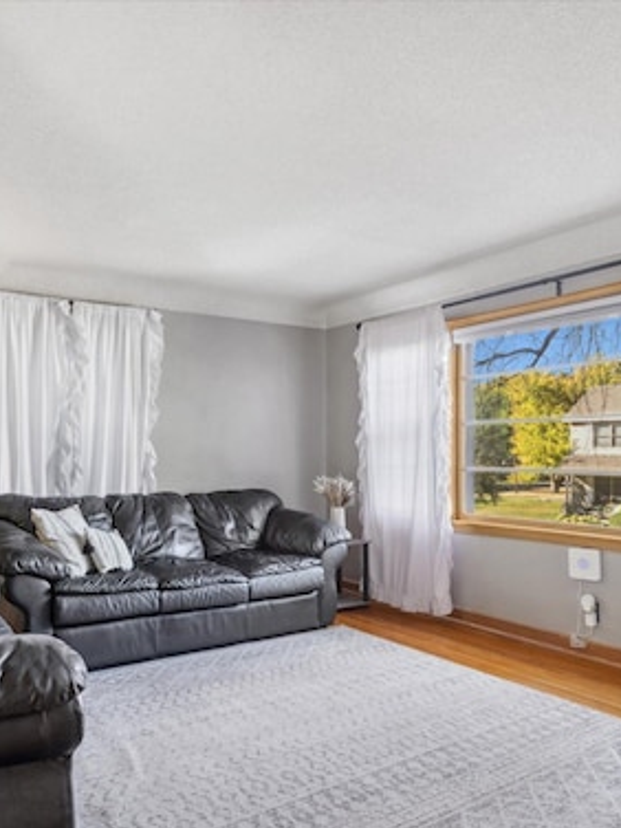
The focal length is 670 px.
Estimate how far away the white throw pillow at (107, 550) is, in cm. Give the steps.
Opposite edges: (89, 553), (131, 554)
Real size ≈ 25.6 cm
Apparent size = √((131 - 89)² + (554 - 553)²) = 42 px
Distance = focal length × real size / apparent size = 670 × 25.6 / 42 = 408.4 cm
